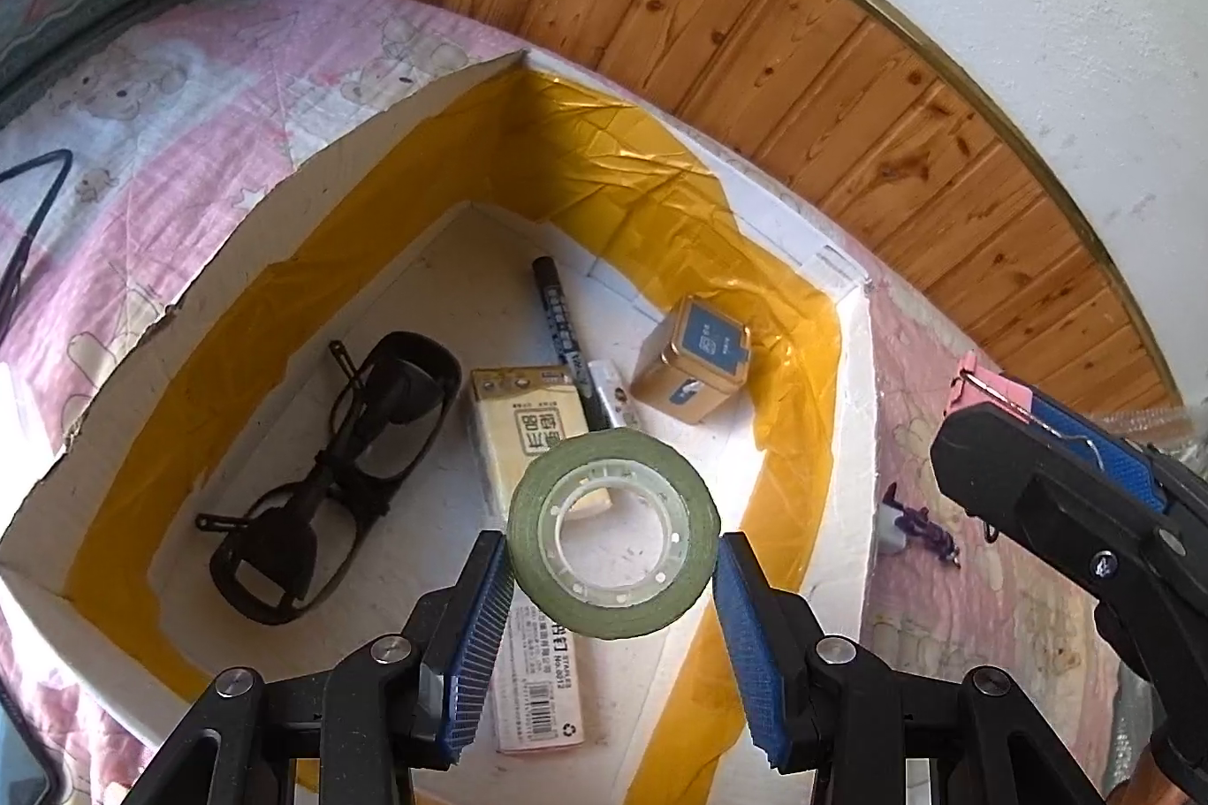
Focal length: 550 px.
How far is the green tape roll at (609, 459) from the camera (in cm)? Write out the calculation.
Physical span: about 4.7 cm
Edge pixels: (588, 434), (638, 635)
Span in the image = sqrt((638 - 588)^2 + (635 - 434)^2) = 207 px
Depth = focal length * physical span / span in the image = 550 * 4.7 / 207 = 12.5 cm
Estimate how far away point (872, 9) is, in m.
0.35
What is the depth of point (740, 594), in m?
0.10
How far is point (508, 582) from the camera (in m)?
0.11
